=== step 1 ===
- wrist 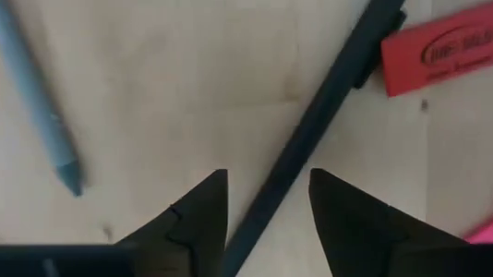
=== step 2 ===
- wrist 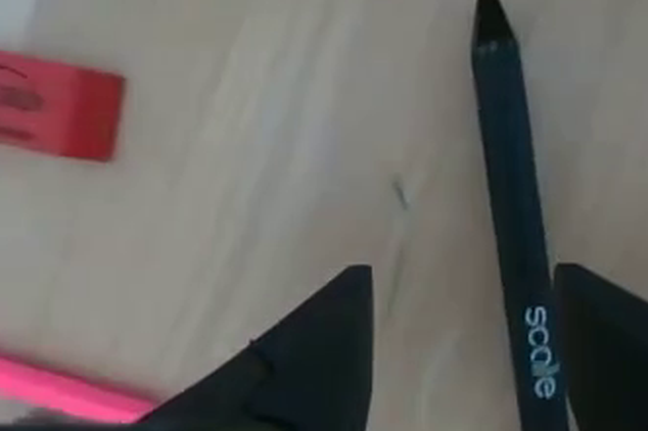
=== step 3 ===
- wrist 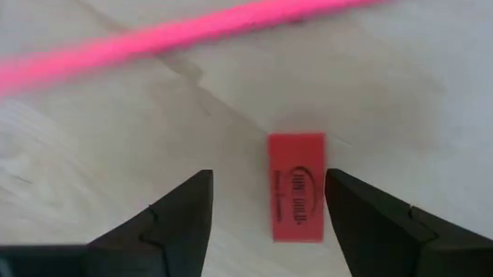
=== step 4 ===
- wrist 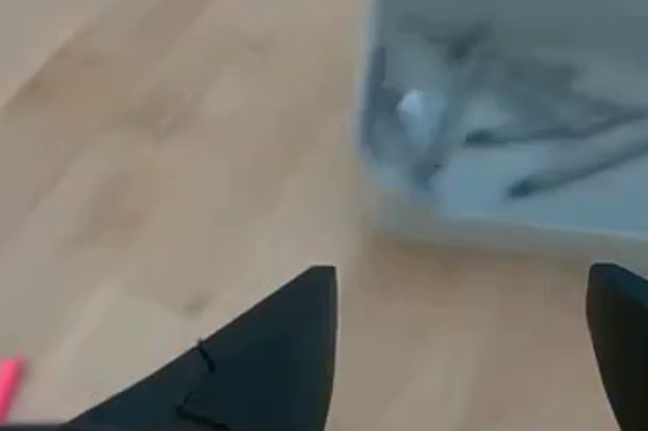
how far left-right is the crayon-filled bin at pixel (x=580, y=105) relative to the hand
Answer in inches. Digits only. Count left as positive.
-3.3
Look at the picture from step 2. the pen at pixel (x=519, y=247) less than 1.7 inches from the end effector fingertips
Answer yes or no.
Yes.
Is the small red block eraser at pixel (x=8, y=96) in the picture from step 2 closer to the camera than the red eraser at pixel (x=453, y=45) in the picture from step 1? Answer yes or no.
No.
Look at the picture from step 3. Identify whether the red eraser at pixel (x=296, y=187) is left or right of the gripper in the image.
right
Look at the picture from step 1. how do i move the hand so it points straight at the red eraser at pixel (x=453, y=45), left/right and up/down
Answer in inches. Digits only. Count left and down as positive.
(-2.4, -1.9)
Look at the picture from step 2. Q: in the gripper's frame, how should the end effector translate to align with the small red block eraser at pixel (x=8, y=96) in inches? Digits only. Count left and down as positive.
(3.9, -1.0)
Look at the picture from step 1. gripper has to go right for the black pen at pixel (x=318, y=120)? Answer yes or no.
Yes.
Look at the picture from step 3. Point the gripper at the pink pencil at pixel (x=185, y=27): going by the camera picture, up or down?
up
